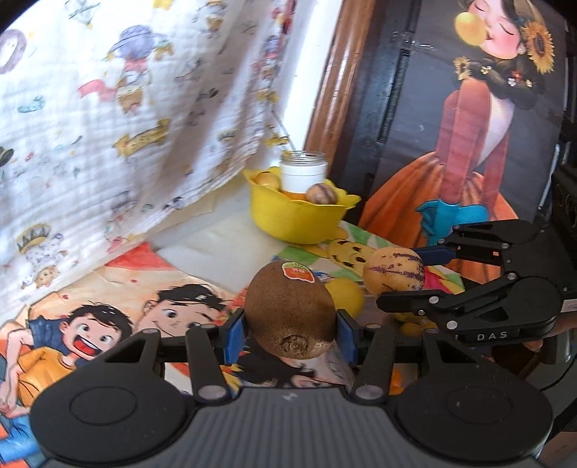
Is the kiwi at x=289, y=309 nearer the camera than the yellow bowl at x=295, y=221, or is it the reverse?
Looks like the kiwi.
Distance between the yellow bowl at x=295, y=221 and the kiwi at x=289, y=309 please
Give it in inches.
The distance is about 12.5 in.
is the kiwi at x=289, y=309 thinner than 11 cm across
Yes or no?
Yes.
